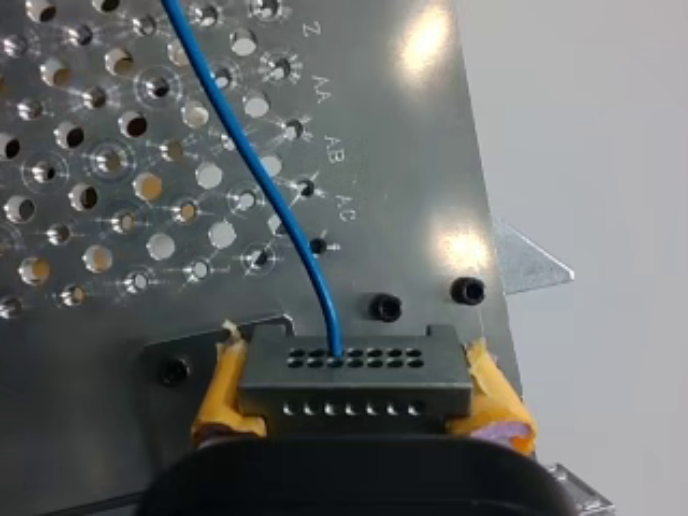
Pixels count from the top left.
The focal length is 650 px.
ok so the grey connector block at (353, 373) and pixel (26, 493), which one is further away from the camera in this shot Pixel (26, 493)
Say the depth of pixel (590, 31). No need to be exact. About 25 centimeters
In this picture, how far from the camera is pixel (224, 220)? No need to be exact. About 22 centimeters
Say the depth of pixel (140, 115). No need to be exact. About 21 centimeters
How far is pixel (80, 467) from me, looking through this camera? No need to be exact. About 21 centimeters
